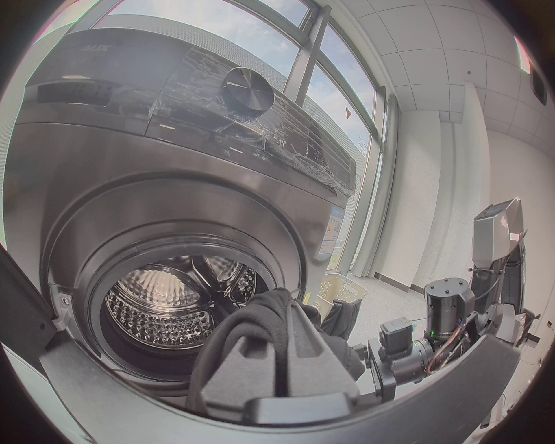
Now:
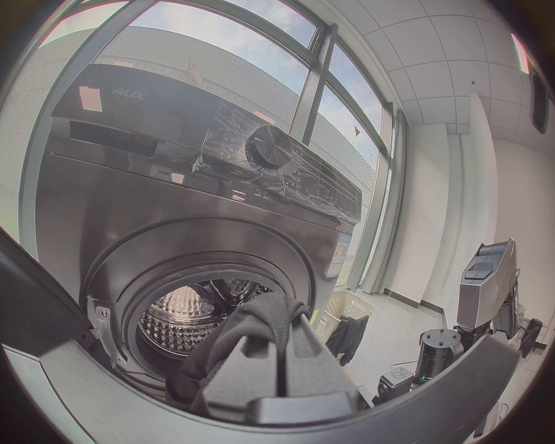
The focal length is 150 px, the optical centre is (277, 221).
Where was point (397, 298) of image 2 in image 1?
[388, 282]
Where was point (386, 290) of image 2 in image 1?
[376, 274]
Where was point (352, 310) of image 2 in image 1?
[344, 293]
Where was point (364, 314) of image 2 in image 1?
[357, 297]
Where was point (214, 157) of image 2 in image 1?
[175, 98]
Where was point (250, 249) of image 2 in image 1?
[223, 217]
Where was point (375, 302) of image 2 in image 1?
[367, 286]
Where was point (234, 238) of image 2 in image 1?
[202, 202]
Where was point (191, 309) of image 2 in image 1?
[176, 298]
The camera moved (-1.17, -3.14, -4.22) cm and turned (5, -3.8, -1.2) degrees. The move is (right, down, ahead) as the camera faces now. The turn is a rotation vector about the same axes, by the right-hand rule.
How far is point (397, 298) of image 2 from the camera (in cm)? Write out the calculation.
Match in image 1: (388, 282)
Lens distortion: too large to triangulate
Depth ≈ 165.7 cm
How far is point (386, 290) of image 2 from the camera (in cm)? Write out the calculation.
Match in image 1: (376, 274)
Lens distortion: too large to triangulate
Depth ≈ 178.1 cm
